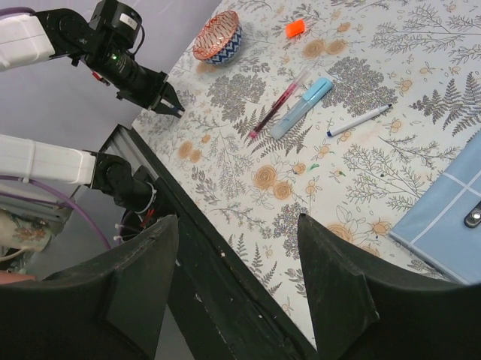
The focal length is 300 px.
<question>Scanning the image from right to left, is the thin maroon-red pen at (304, 74) passed before the white pen at (381, 109)?</question>
<answer>no</answer>
<question>Where should a text box go to avoid covering the white pen at (381, 109), left or right?</question>
<answer>left</answer>
